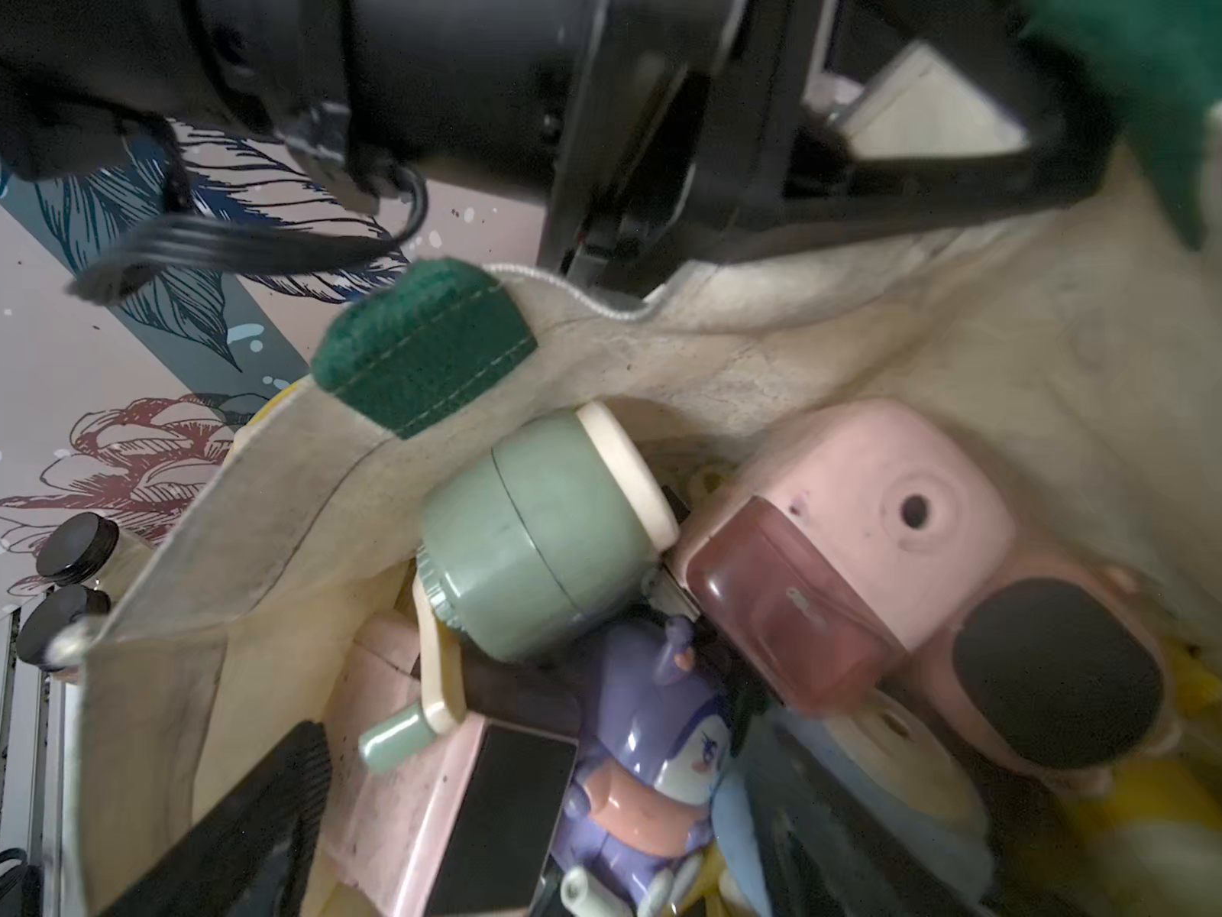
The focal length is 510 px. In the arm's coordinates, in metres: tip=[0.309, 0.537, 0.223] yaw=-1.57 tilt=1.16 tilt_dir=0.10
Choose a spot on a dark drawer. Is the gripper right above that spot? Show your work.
Dark drawer: at (505, 823)
Spot straight below the gripper: (602, 816)
Offset right in the picture ≈ -0.025 m
Offset up in the picture ≈ -0.004 m
Picture right, in the arm's axes = (cos(yaw), sin(yaw)) = (cos(-1.57), sin(-1.57)) = (0.001, -1.000)
Picture up, in the arm's axes = (-sin(yaw), cos(yaw)) = (1.000, 0.001)
Move = offset right · picture right + offset up · picture up = -0.025 · (0.001, -1.000) + (-0.004) · (1.000, 0.001) = (-0.004, 0.025) m
Target = tip + move = (0.309, 0.537) + (-0.004, 0.025) = (0.305, 0.562) m
Distance to move = √((-0.004)² + 0.025²) = 0.025 m
Lined up (within 0.02 m)? 0.025 ≥ 0.02, so no
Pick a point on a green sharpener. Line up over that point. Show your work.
Green sharpener: at (538, 547)
Spot straight below the gripper: (602, 816)
Offset right in the picture ≈ -0.004 m
Offset up in the picture ≈ 0.049 m
Picture right, in the arm's axes = (cos(yaw), sin(yaw)) = (cos(-1.57), sin(-1.57)) = (0.001, -1.000)
Picture up, in the arm's axes = (-sin(yaw), cos(yaw)) = (1.000, 0.001)
Move = offset right · picture right + offset up · picture up = -0.004 · (0.001, -1.000) + 0.049 · (1.000, 0.001) = (0.049, 0.004) m
Target = tip + move = (0.309, 0.537) + (0.049, 0.004) = (0.358, 0.541) m
Distance to move = √(0.049² + 0.004²) = 0.049 m
Lined up before moving (within 0.02 m)? 0.049 ≥ 0.02, so no
